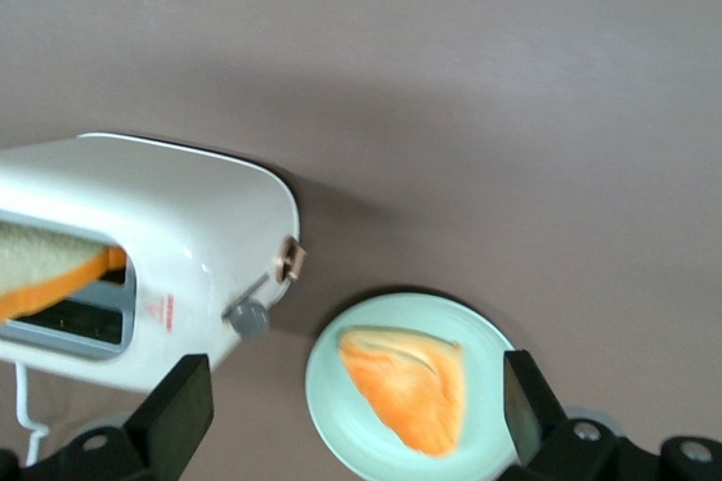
In camera coordinates, the pale green plate at pixel (x=490, y=346) has a depth of 44.0 cm.
To center on the pale green plate at pixel (x=490, y=346), the arm must translate right.
Distance from the fingertips to the small grey toaster button at pixel (x=247, y=318): 17.8 cm.
The left/right gap between the gripper fingers and the cream-white toaster at pixel (x=130, y=242) measures 14.5 cm left.
For the fingertips to be even with the orange toast slice at pixel (x=407, y=383), the arm must advance 24.1 cm.
